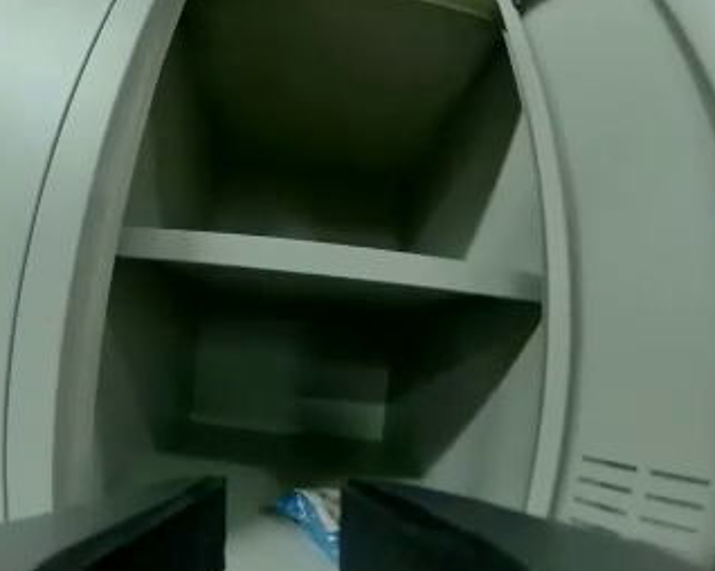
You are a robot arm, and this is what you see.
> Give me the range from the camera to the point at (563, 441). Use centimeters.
roughly 16.6 cm
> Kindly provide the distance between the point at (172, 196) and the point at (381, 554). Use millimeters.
roughly 357 mm
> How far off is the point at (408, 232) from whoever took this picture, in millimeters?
roughly 559 mm
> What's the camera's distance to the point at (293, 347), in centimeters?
roughly 54.2 cm
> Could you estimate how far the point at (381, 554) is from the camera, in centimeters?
roughly 8.0 cm
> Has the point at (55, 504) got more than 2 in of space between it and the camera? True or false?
true
